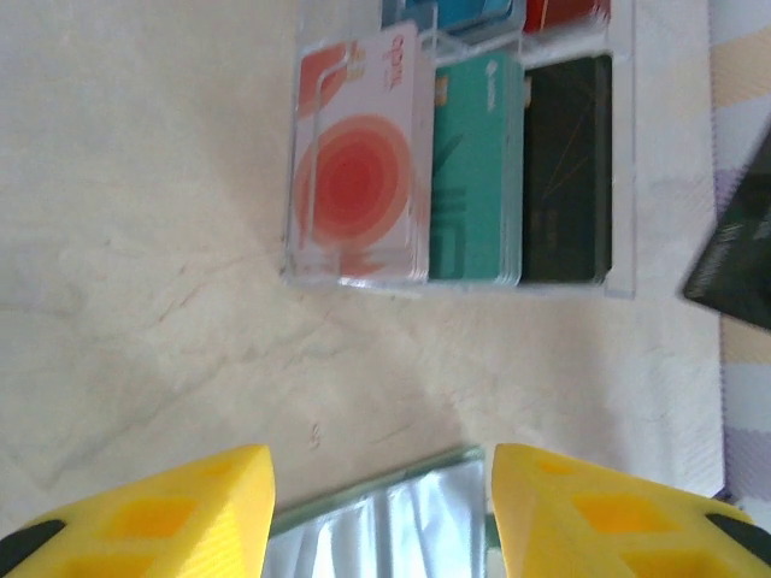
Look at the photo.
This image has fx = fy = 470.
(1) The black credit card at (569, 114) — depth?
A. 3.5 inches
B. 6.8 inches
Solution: B
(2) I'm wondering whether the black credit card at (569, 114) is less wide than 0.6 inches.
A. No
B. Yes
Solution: A
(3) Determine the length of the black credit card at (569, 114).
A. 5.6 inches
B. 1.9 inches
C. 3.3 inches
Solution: C
